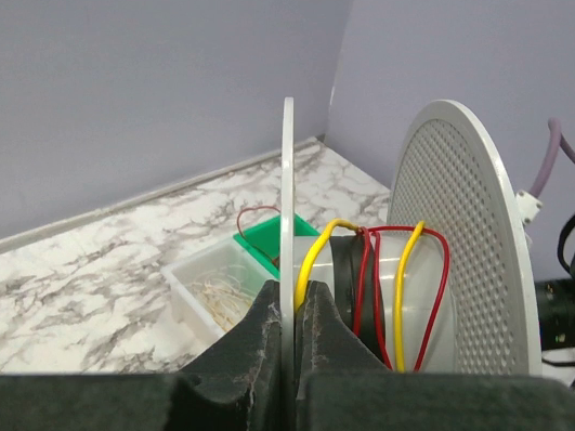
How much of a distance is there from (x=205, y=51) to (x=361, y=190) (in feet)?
1.353

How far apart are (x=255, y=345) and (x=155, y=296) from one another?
66.0 centimetres

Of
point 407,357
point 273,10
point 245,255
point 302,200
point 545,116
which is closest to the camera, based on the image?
point 407,357

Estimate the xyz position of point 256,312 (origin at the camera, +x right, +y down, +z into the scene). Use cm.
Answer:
(-0.7, 2.3, 11.3)

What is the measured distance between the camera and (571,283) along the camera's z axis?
1.130 ft

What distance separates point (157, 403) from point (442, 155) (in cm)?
15.9

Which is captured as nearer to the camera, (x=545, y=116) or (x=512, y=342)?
(x=512, y=342)

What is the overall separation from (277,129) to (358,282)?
0.908m

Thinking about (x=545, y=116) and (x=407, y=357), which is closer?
(x=407, y=357)

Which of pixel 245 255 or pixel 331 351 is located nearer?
pixel 331 351

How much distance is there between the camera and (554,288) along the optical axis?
34.7cm

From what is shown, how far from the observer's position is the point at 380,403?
0.105ft

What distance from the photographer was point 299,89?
40.17 inches

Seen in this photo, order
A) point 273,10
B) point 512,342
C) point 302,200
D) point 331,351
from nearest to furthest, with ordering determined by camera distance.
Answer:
point 331,351 < point 512,342 < point 273,10 < point 302,200

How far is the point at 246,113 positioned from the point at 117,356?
536mm

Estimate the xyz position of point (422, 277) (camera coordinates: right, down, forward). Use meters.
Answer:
(0.049, 0.022, 0.165)

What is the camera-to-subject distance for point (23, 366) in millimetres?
604

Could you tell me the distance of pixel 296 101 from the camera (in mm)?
1038

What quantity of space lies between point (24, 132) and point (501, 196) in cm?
72.7

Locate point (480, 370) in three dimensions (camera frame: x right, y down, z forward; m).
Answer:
(0.058, 0.047, 0.136)

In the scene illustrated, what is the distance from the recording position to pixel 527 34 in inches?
28.56

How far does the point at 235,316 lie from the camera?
694 mm

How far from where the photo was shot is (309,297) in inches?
4.90
